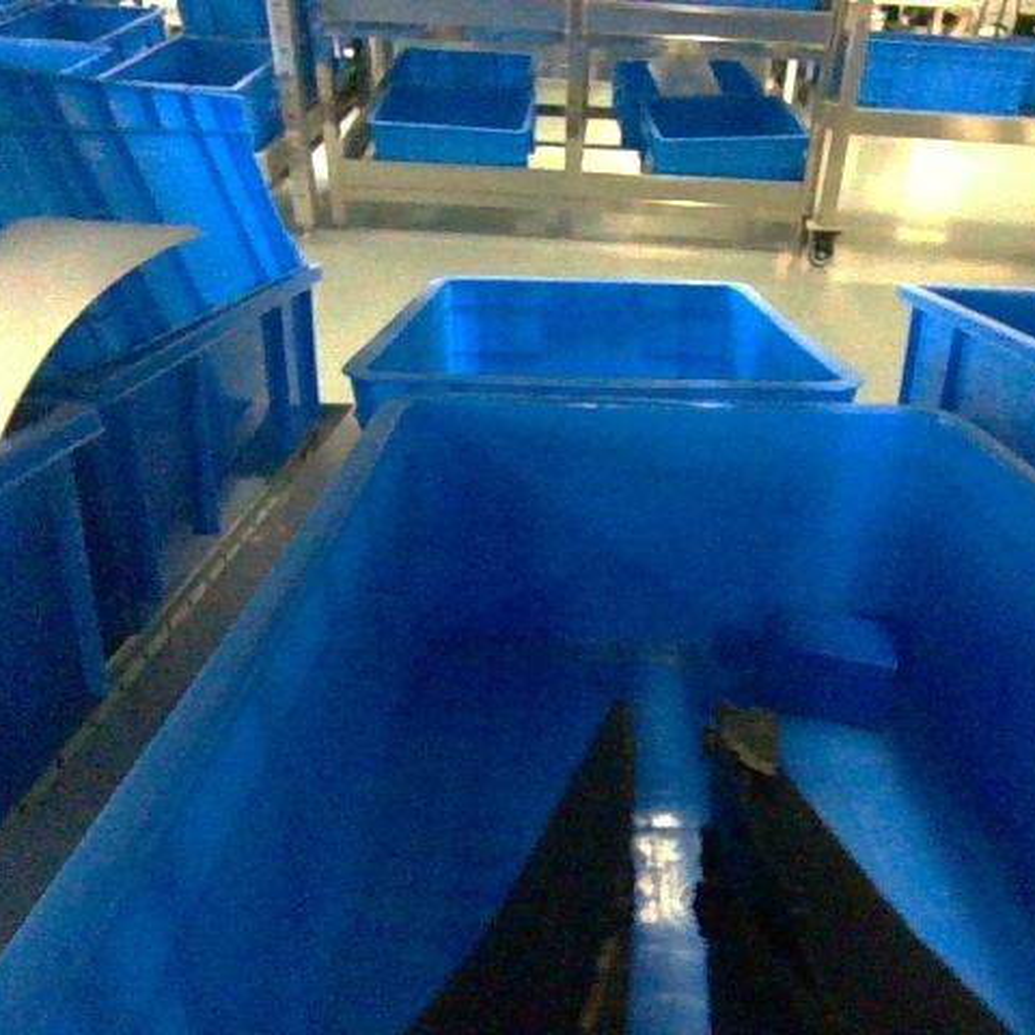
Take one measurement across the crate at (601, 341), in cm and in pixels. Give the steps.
Actual size ≈ 33.8 cm
Opposite edges: (358, 352), (804, 332)
Size in pixels = √((804 - 358)² + (352 - 332)²) = 446 px
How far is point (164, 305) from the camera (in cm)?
58.2
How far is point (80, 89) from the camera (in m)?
0.540
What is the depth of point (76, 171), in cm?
51.3
